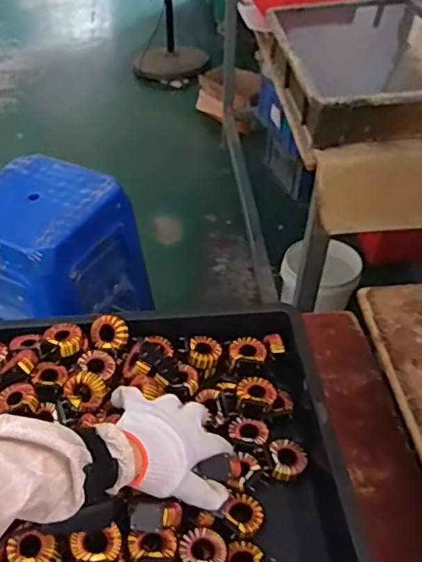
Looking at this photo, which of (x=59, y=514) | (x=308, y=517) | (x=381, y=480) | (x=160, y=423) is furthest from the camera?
(x=381, y=480)

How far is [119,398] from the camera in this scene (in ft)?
1.949

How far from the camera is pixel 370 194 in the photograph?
97.2 cm

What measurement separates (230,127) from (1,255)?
1.683 m

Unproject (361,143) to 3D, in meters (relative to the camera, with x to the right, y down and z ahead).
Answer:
(0.238, -0.214, 1.000)

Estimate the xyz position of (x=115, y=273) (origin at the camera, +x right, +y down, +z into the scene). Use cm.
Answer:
(-22.2, -1.5, 126.1)

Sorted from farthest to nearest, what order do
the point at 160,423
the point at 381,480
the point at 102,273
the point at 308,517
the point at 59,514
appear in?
1. the point at 102,273
2. the point at 381,480
3. the point at 308,517
4. the point at 160,423
5. the point at 59,514

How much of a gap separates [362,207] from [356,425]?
1.360ft

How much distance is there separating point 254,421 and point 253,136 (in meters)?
2.144

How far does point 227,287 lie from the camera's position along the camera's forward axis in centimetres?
198.0

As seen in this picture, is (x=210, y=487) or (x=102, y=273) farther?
(x=102, y=273)

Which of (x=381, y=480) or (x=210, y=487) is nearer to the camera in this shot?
(x=210, y=487)

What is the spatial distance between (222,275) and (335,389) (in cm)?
130.1

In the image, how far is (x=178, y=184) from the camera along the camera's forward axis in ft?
8.633

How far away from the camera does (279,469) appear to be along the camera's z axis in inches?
23.68

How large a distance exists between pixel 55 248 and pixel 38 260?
0.041 metres

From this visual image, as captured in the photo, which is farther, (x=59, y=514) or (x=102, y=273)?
(x=102, y=273)

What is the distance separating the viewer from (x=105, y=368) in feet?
2.127

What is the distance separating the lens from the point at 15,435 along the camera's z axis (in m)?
0.366

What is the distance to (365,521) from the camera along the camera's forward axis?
0.595 meters

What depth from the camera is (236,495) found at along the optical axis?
0.574m

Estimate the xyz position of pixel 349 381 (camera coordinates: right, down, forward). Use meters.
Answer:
(0.180, 0.136, 0.741)

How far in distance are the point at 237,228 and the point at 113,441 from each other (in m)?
1.818
